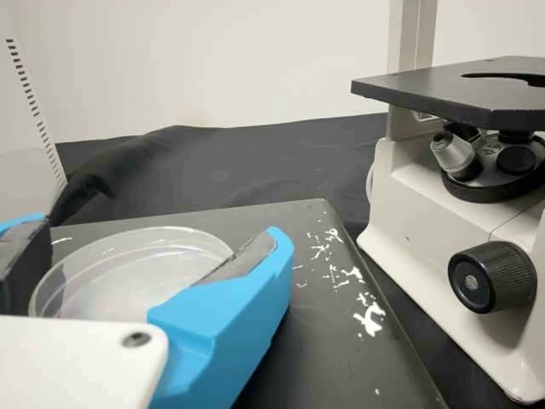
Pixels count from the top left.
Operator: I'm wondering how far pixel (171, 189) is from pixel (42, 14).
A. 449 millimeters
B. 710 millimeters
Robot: B. 710 millimeters
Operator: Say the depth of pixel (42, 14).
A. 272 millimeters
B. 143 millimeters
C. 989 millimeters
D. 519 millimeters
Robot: C. 989 millimeters
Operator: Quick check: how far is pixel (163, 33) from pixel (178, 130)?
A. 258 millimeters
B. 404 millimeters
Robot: A. 258 millimeters
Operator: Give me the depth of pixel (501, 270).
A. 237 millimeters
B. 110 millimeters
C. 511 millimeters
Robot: A. 237 millimeters
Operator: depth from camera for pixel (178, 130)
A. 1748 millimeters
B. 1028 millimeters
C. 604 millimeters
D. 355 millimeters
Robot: B. 1028 millimeters
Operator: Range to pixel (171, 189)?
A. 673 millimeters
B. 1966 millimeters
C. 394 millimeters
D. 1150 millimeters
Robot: A. 673 millimeters
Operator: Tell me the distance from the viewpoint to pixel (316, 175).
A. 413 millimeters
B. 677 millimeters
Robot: B. 677 millimeters
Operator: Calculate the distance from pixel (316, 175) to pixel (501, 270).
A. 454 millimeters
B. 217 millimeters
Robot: A. 454 millimeters
